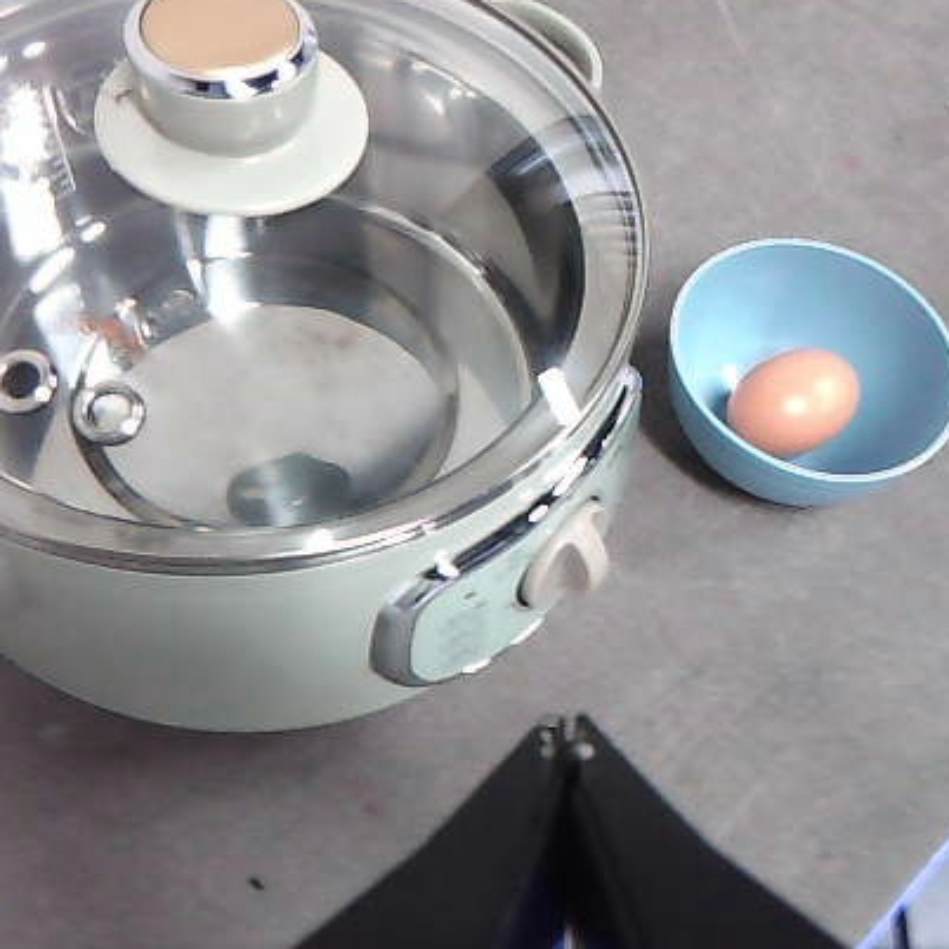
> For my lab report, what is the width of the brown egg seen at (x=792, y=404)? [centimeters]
Best guess: 5.2 cm.
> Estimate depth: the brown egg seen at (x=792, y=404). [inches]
It's 16.5 in away.
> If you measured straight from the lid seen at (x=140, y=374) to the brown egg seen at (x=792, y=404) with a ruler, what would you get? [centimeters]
My estimate is 24.6 cm.
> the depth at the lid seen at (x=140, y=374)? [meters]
Somewhere near 0.396 m.
